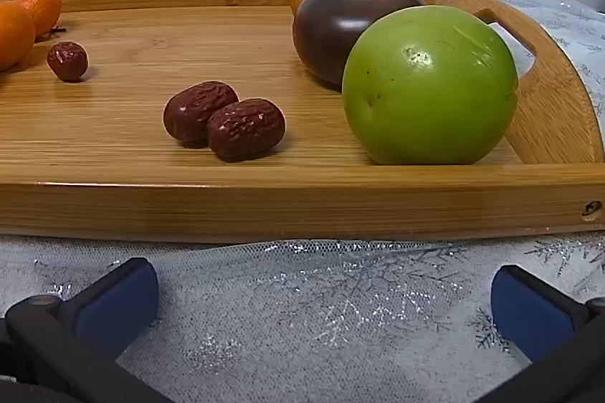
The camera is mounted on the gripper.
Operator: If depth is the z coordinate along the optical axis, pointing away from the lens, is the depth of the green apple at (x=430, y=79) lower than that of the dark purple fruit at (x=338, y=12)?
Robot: yes
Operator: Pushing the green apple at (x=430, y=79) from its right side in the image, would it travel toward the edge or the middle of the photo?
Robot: the middle
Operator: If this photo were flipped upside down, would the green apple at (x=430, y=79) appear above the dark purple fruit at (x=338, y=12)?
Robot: yes
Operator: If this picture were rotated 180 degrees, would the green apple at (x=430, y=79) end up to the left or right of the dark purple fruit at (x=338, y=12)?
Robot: left
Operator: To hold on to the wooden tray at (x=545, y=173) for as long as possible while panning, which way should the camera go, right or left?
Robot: right
